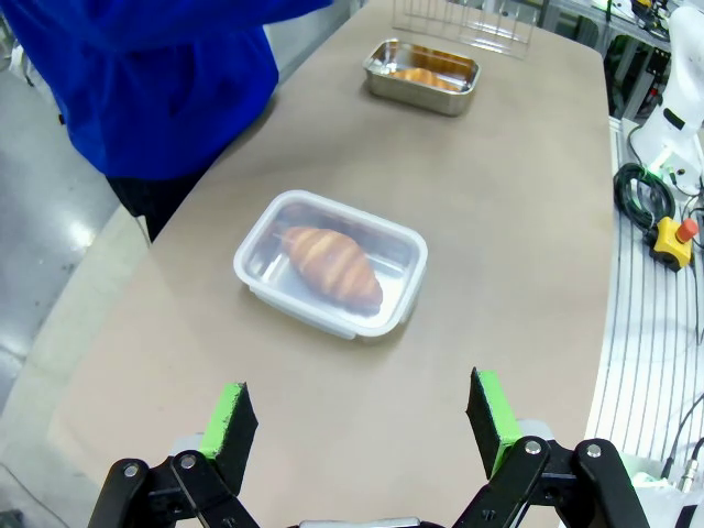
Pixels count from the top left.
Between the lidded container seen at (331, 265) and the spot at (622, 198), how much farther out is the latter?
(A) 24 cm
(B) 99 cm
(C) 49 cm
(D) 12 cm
A

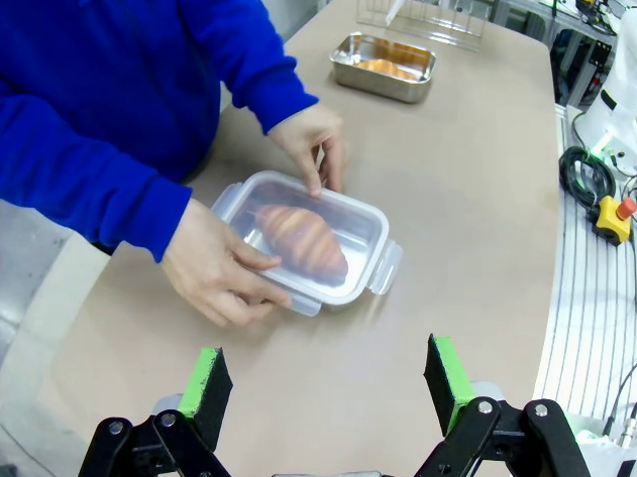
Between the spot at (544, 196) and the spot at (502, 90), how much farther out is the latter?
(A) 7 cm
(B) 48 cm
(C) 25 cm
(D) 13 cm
D

